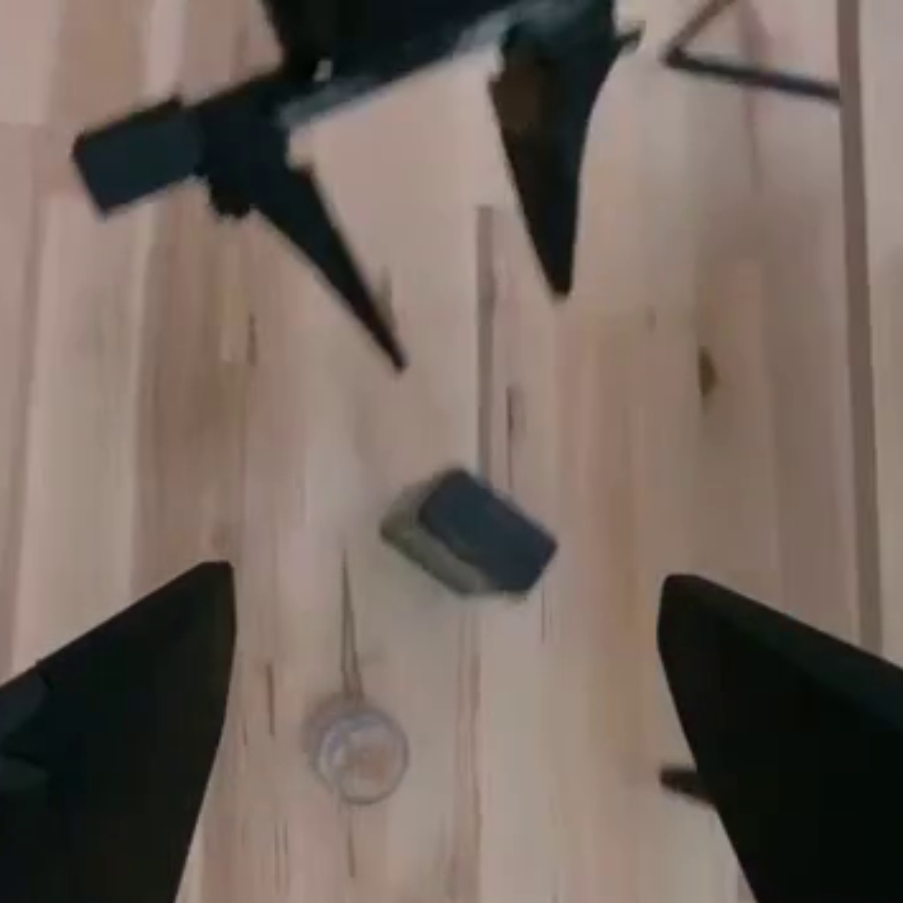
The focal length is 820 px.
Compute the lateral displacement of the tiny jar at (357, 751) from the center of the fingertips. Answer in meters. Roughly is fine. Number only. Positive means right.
-0.02

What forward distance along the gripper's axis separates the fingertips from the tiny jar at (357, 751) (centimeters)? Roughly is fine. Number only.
18

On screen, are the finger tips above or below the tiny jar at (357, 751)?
above

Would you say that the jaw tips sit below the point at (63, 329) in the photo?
yes

